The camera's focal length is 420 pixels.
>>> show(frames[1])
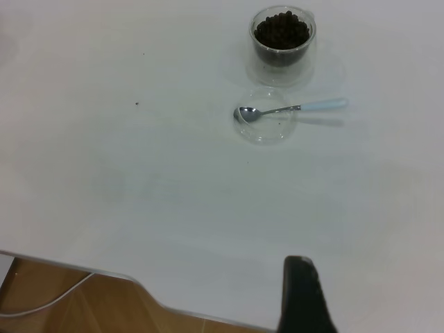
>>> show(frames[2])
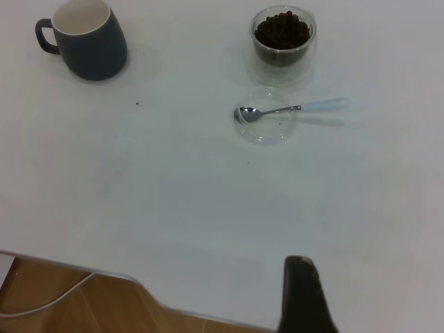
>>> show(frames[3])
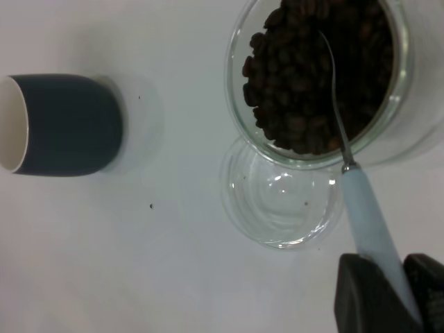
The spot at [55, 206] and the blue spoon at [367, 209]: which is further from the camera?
The spot at [55, 206] is further away.

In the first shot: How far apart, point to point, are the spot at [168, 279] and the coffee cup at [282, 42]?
Straight line: 338 millimeters.

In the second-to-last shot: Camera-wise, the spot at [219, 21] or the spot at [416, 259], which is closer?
The spot at [416, 259].

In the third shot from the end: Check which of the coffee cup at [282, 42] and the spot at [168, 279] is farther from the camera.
Looks like the coffee cup at [282, 42].

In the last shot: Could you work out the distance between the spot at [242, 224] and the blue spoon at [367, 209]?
About 183 millimeters, straight-line.

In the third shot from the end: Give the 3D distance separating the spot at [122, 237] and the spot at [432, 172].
That's roughly 391 millimeters.

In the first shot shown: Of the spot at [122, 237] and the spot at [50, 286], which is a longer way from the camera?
I'd go with the spot at [50, 286].

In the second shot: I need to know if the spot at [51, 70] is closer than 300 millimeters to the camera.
No

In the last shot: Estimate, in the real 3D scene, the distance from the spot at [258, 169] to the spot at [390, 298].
About 209 millimeters, straight-line.

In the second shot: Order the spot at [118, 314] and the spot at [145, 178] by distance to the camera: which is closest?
The spot at [145, 178] is nearer the lens.

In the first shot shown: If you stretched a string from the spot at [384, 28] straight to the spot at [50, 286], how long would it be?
roughly 1111 millimeters

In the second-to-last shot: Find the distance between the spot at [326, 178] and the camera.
Close to 533 millimeters.

